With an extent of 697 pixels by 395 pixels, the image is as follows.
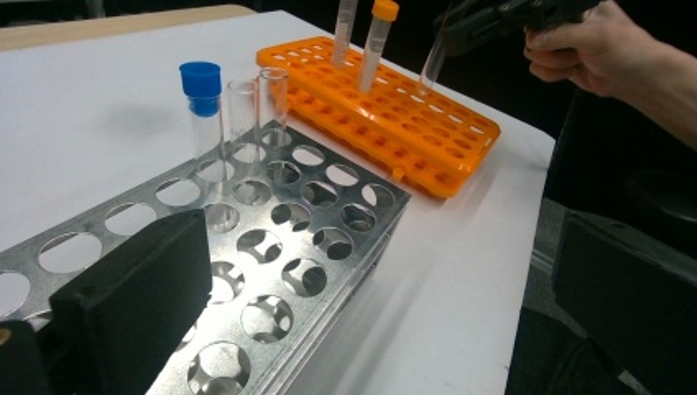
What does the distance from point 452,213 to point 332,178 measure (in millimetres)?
159

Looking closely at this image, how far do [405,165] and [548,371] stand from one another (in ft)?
0.807

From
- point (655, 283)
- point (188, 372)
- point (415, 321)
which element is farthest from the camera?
point (415, 321)

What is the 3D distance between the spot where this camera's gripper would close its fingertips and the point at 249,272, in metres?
0.059

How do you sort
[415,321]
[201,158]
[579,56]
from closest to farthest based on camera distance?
[201,158]
[415,321]
[579,56]

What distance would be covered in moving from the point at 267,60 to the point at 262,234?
0.252 meters

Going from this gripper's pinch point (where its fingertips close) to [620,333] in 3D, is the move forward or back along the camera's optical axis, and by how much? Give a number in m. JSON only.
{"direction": "back", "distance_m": 0.043}

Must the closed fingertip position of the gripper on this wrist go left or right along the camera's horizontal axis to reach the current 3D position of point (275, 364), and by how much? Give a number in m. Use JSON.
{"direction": "left", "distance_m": 0.034}

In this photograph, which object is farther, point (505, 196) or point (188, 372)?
point (505, 196)

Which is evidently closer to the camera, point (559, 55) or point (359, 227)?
point (359, 227)

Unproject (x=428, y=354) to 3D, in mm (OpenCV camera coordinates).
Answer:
(48, 95, 216)

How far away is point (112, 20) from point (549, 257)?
144.0 cm

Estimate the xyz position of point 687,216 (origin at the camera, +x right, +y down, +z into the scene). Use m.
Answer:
(0.311, 0.017, 0.325)

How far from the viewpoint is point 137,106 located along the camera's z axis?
0.321 m

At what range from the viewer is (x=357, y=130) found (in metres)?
0.349

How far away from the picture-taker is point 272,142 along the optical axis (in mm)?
205

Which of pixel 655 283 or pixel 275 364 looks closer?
pixel 655 283

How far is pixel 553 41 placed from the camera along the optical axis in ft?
0.987

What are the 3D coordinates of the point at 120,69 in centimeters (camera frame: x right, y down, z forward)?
(-23.0, -12.9, 35.8)

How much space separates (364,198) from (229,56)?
13.54 inches

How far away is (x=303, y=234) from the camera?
0.528 ft

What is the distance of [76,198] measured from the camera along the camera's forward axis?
23.3 centimetres

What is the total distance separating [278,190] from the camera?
0.178 m

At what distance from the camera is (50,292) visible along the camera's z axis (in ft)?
0.378

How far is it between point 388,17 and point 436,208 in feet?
0.553

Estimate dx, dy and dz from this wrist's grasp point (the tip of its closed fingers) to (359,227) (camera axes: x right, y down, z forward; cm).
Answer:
(-0.4, 0.8, 6.6)

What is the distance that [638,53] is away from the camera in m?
0.299
